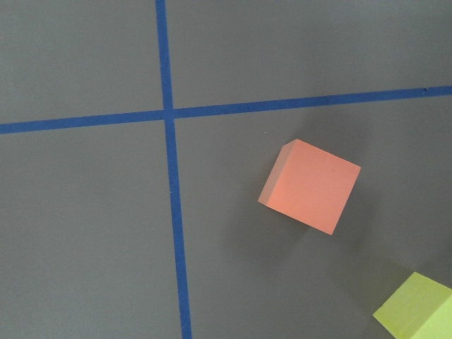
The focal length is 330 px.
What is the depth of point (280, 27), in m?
0.336
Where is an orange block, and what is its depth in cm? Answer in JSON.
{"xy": [311, 186], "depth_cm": 27.1}
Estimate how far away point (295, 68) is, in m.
0.336
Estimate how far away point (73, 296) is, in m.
0.328
